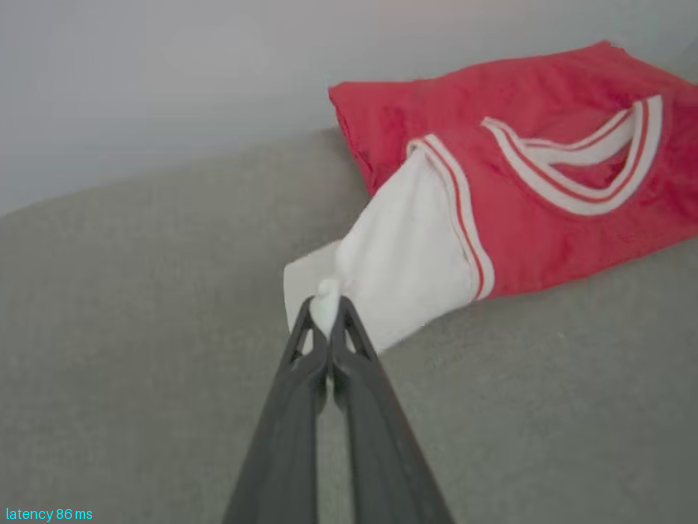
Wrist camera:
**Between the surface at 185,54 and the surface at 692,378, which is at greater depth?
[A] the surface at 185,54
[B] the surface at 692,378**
[A]

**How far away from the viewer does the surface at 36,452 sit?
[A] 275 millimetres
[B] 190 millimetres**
[B]

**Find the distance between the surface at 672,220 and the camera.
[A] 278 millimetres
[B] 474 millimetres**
[A]

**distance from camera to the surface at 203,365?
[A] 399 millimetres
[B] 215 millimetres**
[B]

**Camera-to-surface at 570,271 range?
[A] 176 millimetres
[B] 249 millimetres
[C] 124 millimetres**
[B]

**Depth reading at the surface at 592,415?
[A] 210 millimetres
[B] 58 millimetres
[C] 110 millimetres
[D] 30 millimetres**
[A]

